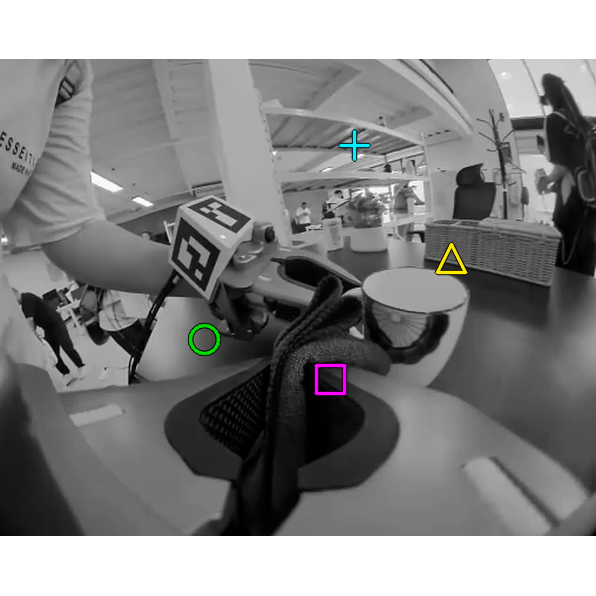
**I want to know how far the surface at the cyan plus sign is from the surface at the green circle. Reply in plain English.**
distance from the surface at the cyan plus sign to the surface at the green circle is roughly 212.0 centimetres

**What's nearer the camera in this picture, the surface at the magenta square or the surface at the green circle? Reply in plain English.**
Between the surface at the magenta square and the surface at the green circle, the one more in the foreground is the surface at the magenta square.

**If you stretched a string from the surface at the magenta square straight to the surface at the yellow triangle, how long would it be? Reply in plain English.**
Going straight from the surface at the magenta square to the surface at the yellow triangle covers 44.3 centimetres.

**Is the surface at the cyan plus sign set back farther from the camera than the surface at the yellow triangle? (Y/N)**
Y

